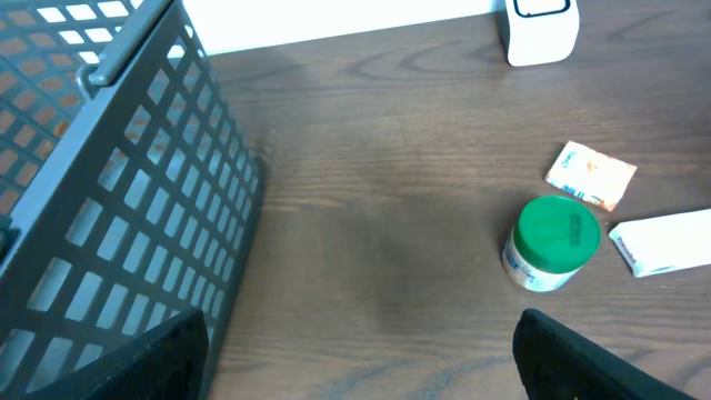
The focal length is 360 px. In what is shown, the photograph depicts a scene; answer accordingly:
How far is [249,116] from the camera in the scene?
1.844 ft

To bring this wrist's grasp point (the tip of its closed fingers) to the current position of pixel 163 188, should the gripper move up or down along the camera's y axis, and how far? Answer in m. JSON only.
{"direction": "up", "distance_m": 0.043}

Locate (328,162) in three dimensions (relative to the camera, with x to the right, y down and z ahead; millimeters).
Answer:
(-42, -51, 491)

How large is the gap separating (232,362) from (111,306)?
0.191 m

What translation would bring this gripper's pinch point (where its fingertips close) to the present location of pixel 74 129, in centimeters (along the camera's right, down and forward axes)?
(-14.6, -7.0, 8.9)

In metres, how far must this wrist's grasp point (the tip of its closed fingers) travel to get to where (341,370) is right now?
0.296

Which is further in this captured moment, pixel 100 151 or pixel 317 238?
pixel 317 238

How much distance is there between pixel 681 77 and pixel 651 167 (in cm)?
15.7

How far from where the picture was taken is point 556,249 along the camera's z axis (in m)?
0.302

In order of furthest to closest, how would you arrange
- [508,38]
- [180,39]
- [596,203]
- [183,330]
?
[508,38]
[596,203]
[180,39]
[183,330]

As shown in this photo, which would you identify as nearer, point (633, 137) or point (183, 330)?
point (183, 330)

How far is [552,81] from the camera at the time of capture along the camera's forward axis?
49.7 cm

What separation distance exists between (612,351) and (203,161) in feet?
1.341

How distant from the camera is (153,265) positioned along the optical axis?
0.849 ft

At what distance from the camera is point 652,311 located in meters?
0.339

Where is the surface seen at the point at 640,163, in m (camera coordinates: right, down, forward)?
(0.327, -0.043, 0.415)

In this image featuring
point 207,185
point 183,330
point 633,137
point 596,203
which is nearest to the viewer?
point 183,330

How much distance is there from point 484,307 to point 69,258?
341 millimetres

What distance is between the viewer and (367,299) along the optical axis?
39.0 cm

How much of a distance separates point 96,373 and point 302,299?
0.350 m

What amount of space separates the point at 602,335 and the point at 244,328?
0.360 metres

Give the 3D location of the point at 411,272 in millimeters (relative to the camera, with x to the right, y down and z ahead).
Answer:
(58, 79, 397)

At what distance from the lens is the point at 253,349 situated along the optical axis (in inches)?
15.06

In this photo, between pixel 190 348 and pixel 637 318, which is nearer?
pixel 190 348

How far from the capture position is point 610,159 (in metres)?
0.393

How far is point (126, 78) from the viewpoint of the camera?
205mm

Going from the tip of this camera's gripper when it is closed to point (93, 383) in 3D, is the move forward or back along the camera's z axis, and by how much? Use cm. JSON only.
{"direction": "back", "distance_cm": 3.6}
